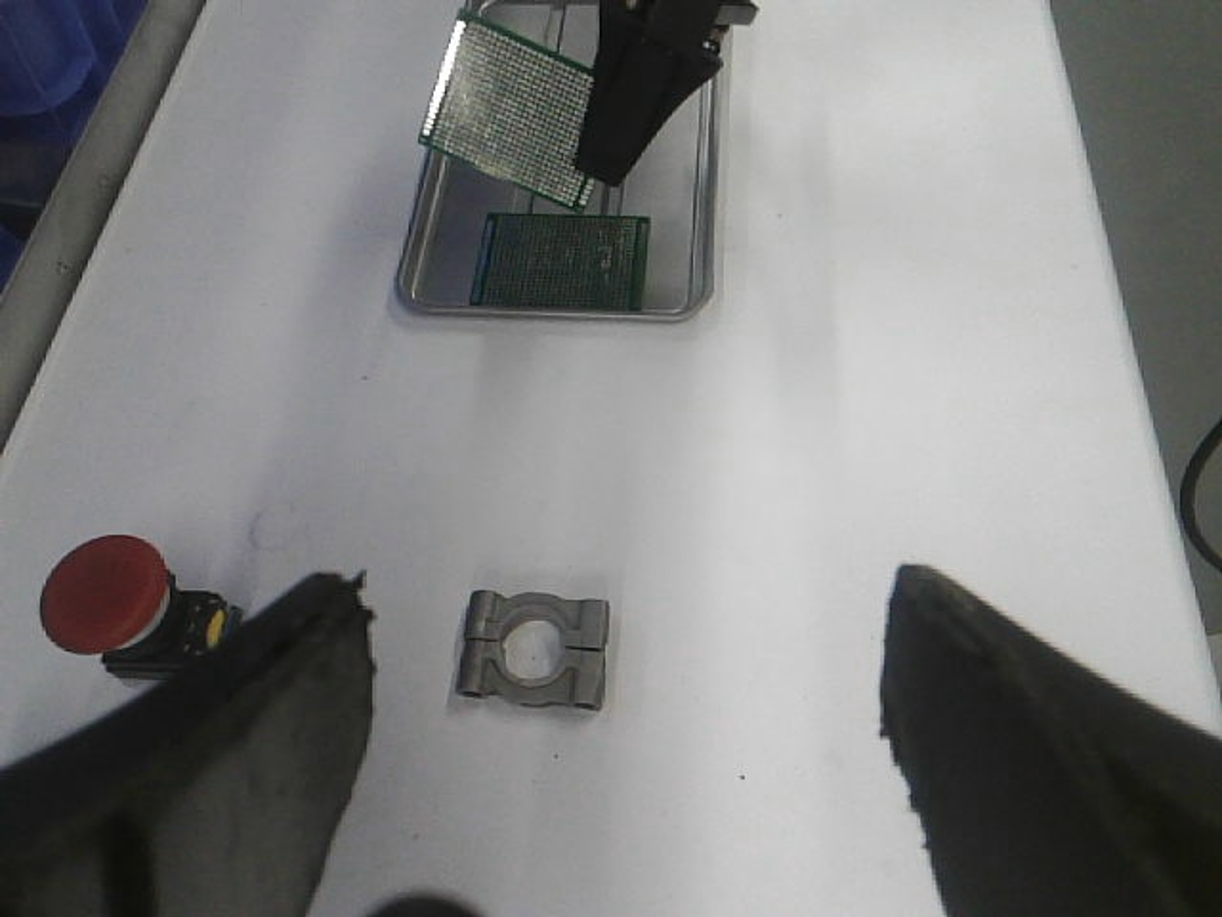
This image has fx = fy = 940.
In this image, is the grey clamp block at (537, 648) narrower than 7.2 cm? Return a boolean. true
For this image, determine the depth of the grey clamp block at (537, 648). 33.9 cm
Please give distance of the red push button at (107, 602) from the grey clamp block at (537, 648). 13.8 cm
